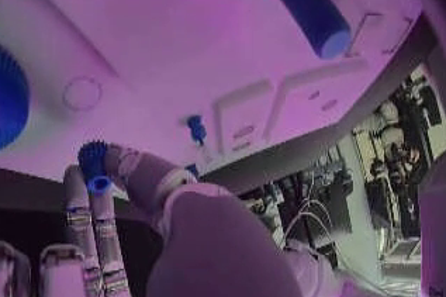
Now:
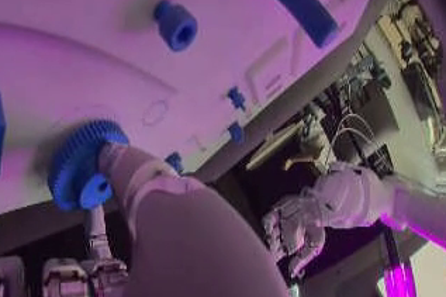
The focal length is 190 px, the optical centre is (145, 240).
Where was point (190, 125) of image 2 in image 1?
[137, 141]
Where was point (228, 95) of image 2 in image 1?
[188, 121]
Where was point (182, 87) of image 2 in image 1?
[123, 69]
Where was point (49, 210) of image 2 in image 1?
out of view
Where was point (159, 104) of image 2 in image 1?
[95, 87]
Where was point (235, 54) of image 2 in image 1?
[205, 67]
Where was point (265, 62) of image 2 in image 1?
[239, 101]
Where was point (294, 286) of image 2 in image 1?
out of view
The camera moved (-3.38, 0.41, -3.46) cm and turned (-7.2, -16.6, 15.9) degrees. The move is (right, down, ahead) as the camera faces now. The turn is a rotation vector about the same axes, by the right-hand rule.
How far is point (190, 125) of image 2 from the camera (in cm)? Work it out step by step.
In image 1: (137, 141)
Lens distortion: too large to triangulate
Estimated depth: about 19.1 cm
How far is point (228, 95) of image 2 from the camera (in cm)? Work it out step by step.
In image 1: (188, 121)
Lens distortion: too large to triangulate
Estimated depth: about 16.8 cm
